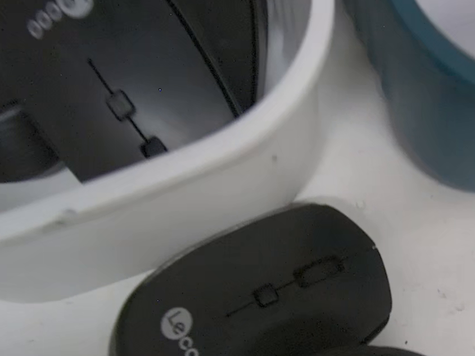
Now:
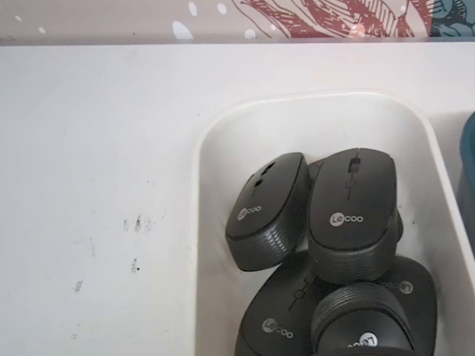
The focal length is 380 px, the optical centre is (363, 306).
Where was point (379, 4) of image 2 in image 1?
out of view
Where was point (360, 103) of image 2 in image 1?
out of view
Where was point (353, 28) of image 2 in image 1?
out of view
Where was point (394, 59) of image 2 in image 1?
out of view
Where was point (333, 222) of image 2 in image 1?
out of view
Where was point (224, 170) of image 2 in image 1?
out of view
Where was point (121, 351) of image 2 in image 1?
out of view
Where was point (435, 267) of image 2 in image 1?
out of view
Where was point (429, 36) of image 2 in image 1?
out of view
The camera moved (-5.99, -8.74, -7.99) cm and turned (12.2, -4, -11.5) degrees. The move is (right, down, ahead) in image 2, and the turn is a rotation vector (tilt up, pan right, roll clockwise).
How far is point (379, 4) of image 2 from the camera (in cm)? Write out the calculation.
Same point in image 1: out of view, so can't triangulate
Depth by eye: about 41.8 cm
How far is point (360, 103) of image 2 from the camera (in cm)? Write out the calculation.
Same point in image 1: out of view, so can't triangulate
Depth by eye: about 28.3 cm
